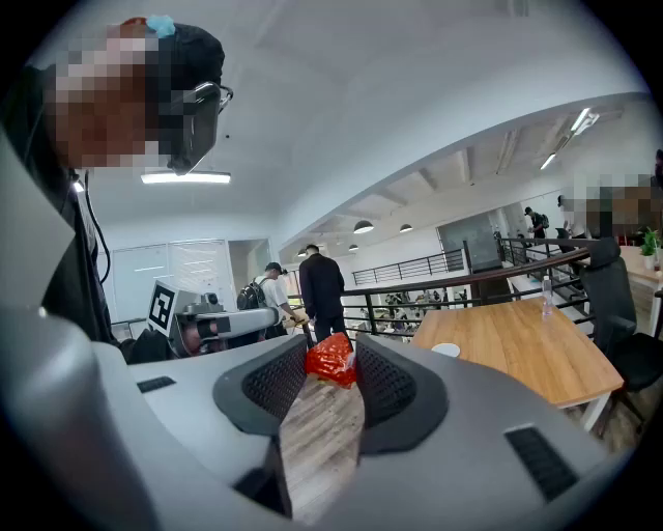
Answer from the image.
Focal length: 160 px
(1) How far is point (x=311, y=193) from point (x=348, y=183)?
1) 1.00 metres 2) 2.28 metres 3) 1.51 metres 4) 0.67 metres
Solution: 4)
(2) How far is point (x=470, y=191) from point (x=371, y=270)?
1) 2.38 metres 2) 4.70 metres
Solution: 2)
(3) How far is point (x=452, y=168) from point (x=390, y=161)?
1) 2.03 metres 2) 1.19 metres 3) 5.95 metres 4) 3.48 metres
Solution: 4)
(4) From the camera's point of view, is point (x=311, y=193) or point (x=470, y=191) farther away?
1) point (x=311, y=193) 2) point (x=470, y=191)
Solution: 2)
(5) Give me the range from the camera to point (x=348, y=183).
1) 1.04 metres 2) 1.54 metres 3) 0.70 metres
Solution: 2)
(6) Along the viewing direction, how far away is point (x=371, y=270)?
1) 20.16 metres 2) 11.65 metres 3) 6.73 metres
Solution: 3)
